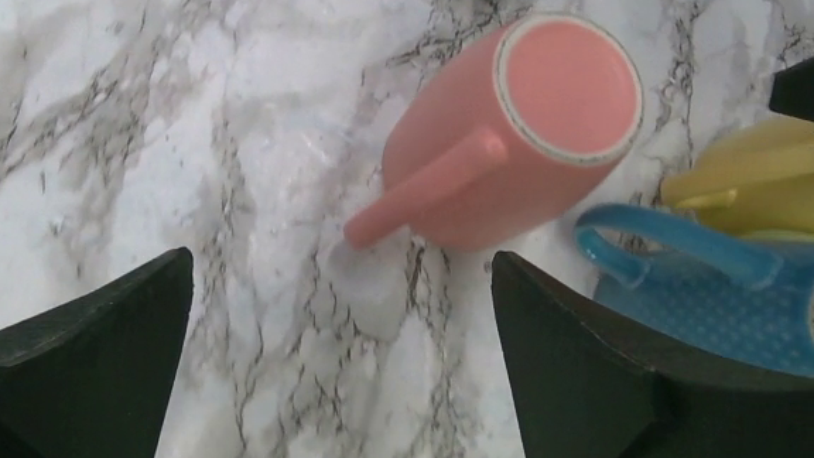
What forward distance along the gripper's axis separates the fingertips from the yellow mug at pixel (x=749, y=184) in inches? 3.3
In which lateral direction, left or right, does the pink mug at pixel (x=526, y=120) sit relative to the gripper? right
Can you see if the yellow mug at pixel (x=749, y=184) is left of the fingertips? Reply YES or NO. NO.
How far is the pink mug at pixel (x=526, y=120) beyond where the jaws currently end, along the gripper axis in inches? 2.1
